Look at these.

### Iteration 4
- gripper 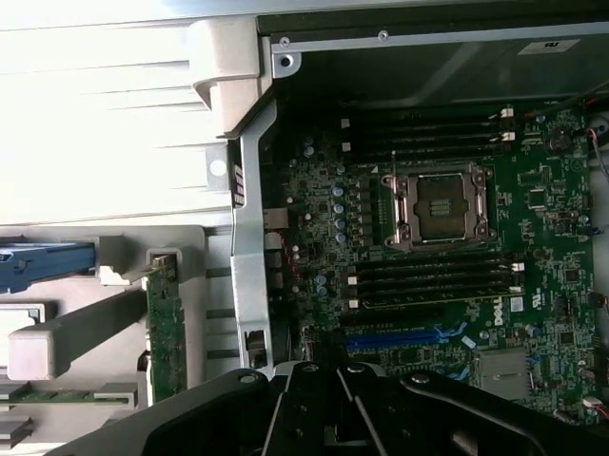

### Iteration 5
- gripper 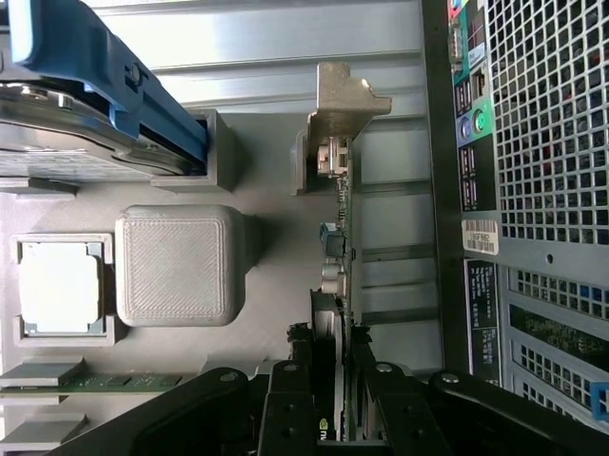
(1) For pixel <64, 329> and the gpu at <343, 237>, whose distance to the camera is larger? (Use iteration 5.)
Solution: pixel <64, 329>
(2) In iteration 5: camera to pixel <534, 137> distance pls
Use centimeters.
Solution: approximately 14.8 cm
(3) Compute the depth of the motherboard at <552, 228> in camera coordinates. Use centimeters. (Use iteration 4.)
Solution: approximately 34.1 cm
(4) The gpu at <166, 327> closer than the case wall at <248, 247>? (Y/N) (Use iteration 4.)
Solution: N
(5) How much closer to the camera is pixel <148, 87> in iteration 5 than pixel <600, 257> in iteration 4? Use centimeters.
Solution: 24.5 cm
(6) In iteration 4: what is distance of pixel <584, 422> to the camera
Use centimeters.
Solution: approximately 35.1 cm
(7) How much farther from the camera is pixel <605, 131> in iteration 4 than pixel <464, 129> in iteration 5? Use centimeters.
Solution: 15.0 cm
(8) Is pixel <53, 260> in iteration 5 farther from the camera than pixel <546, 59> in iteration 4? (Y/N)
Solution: N
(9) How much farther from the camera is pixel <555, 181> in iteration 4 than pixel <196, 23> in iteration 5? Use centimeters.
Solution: 11.3 cm
